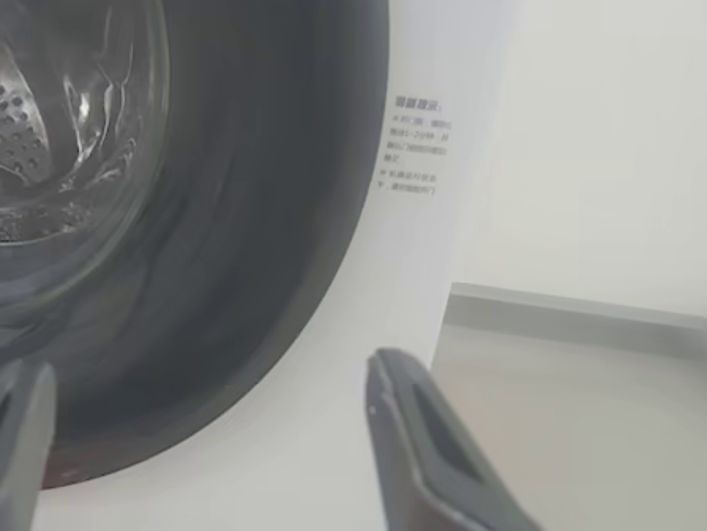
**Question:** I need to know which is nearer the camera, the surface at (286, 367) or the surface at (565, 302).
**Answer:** The surface at (286, 367)

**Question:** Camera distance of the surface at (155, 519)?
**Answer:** 49.4 cm

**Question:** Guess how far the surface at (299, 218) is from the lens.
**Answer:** 34.6 cm

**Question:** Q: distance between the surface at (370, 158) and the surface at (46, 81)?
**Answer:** 19.0 cm

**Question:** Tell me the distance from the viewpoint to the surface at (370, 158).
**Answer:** 33.1 cm

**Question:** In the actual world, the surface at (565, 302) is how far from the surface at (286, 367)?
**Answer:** 70.2 cm

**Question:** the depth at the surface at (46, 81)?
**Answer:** 39.9 cm

